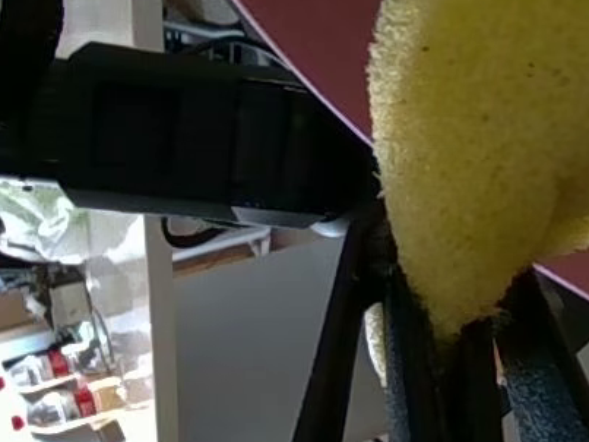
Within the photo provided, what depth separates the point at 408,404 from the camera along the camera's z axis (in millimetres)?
105

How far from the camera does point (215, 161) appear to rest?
0.446 metres

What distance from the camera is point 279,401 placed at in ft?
6.106

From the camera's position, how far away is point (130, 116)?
439mm

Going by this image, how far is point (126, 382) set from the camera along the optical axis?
5.661 feet

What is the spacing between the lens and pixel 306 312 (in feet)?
6.654

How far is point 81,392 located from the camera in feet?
5.873

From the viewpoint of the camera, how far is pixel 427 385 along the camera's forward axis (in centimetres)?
10.6

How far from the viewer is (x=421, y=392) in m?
0.106
